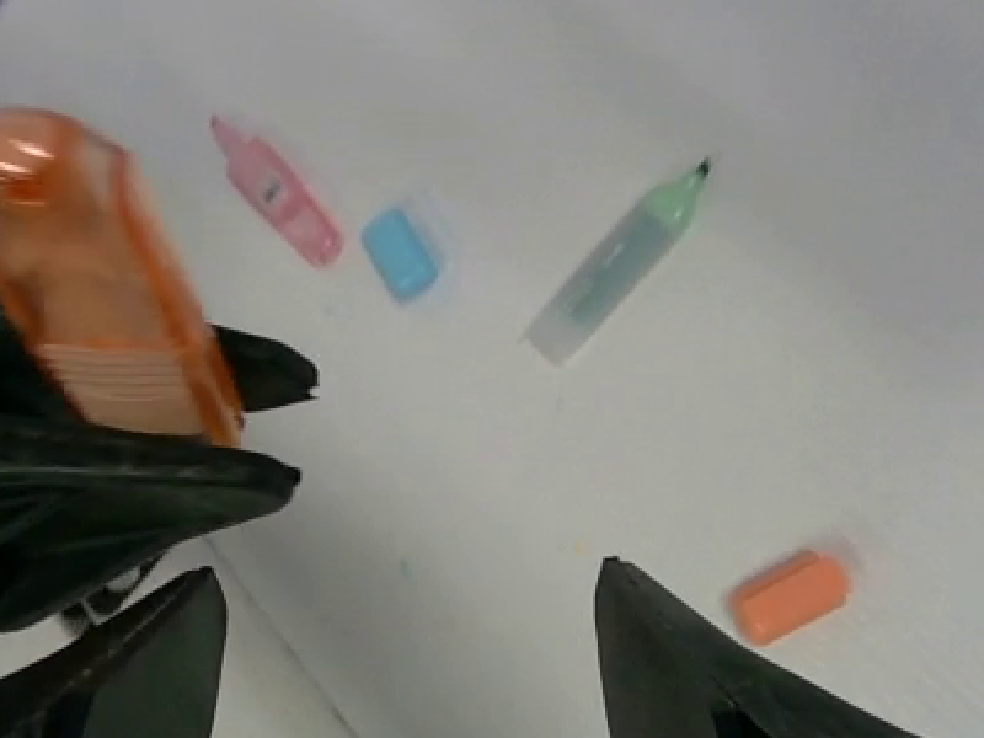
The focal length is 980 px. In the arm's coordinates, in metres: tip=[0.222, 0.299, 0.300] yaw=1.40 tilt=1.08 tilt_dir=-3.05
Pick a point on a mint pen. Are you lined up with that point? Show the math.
Mint pen: pixel (648, 232)
Where the gripper would land, going straight down: (731, 589)
Offset right in the picture ≈ -0.023 m
Offset up in the picture ≈ 0.151 m
Picture right, in the arm's axes = (cos(yaw), sin(yaw)) = (cos(1.40), sin(1.40)) = (0.170, 0.985)
Picture up, in the arm's axes = (-sin(yaw), cos(yaw)) = (-0.985, 0.170)
Move = offset right × picture right + offset up × picture up = -0.023 × (0.170, 0.985) + 0.151 × (-0.985, 0.170) = (-0.153, 0.003) m
Goal = tip + move = (0.222, 0.299) + (-0.153, 0.003) = (0.069, 0.302) m
Distance to move = √((-0.153)² + 0.003²) = 0.153 m
Lined up (within 0.02 m)? 0.153 ≥ 0.02, so no
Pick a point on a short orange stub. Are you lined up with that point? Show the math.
Short orange stub: pixel (800, 589)
Where the gripper would land, going straight down: (731, 589)
Offset right in the picture ≈ 0.028 m
Offset up in the picture ≈ 0.000 m
Picture right, in the arm's axes = (cos(yaw), sin(yaw)) = (cos(1.40), sin(1.40)) = (0.170, 0.985)
Picture up, in the arm's axes = (-sin(yaw), cos(yaw)) = (-0.985, 0.170)
Move = offset right × picture right + offset up × picture up = 0.028 × (0.170, 0.985) + 0.000 × (-0.985, 0.170) = (0.005, 0.028) m
Goal = tip + move = (0.222, 0.299) + (0.005, 0.028) = (0.227, 0.327) m
Distance to move = √(0.005² + 0.028²) = 0.028 m
Lined up (within 0.02 m)? 0.028 ≥ 0.02, so no
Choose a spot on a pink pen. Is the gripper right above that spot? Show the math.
Pink pen: pixel (266, 180)
Where the gripper would land, going straight down: (731, 589)
Offset right in the picture ≈ -0.220 m
Offset up in the picture ≈ 0.214 m
Picture right, in the arm's axes = (cos(yaw), sin(yaw)) = (cos(1.40), sin(1.40)) = (0.170, 0.985)
Picture up, in the arm's axes = (-sin(yaw), cos(yaw)) = (-0.985, 0.170)
Move = offset right × picture right + offset up × picture up = -0.220 × (0.170, 0.985) + 0.214 × (-0.985, 0.170) = (-0.248, -0.180) m
Goal = tip + move = (0.222, 0.299) + (-0.248, -0.180) = (-0.026, 0.119) m
Distance to move = √((-0.248)² + (-0.180)²) = 0.306 m
Lined up (within 0.02 m)? 0.306 ≥ 0.02, so no
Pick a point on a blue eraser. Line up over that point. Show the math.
Blue eraser: pixel (397, 242)
Where the gripper would land, going straight down: (731, 589)
Offset right in the picture ≈ -0.140 m
Offset up in the picture ≈ 0.166 m
Picture right, in the arm's axes = (cos(yaw), sin(yaw)) = (cos(1.40), sin(1.40)) = (0.170, 0.985)
Picture up, in the arm's axes = (-sin(yaw), cos(yaw)) = (-0.985, 0.170)
Move = offset right × picture right + offset up × picture up = -0.140 × (0.170, 0.985) + 0.166 × (-0.985, 0.170) = (-0.187, -0.110) m
Goal = tip + move = (0.222, 0.299) + (-0.187, -0.110) = (0.035, 0.189) m
Distance to move = √((-0.187)² + (-0.110)²) = 0.217 m
Lined up already (within 0.02 m)? 0.217 ≥ 0.02, so no
